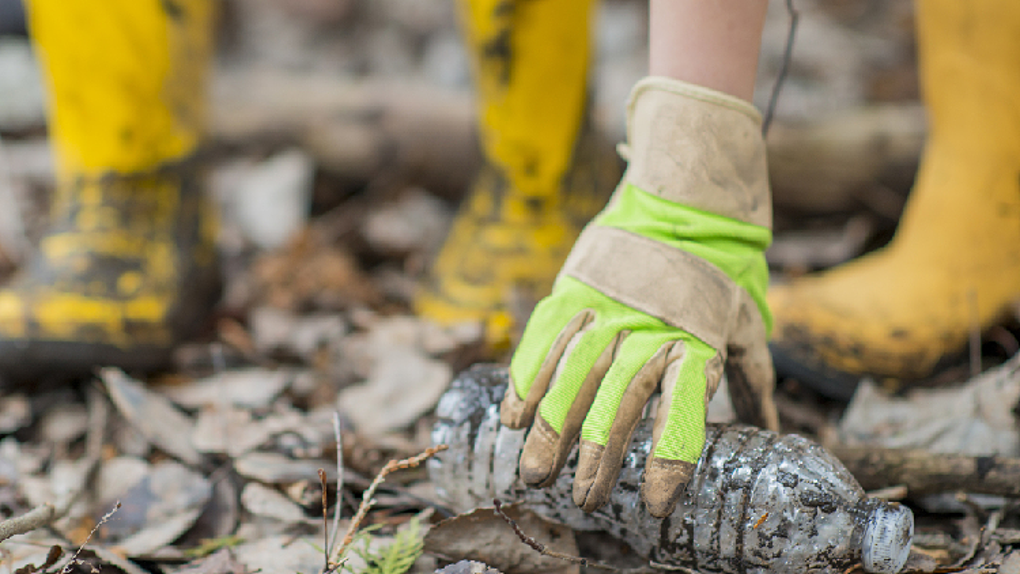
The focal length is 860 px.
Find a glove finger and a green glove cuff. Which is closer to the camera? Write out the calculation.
Glove finger: pixel (618, 415), depth ≈ 40.1 cm
Green glove cuff: pixel (698, 237), depth ≈ 44.5 cm
Compare the depths: 40.1 < 44.5
Answer: glove finger
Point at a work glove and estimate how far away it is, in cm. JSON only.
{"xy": [656, 302], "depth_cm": 43.0}
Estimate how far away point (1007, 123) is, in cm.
60.5
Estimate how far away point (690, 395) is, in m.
0.404
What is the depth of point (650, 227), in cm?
44.6
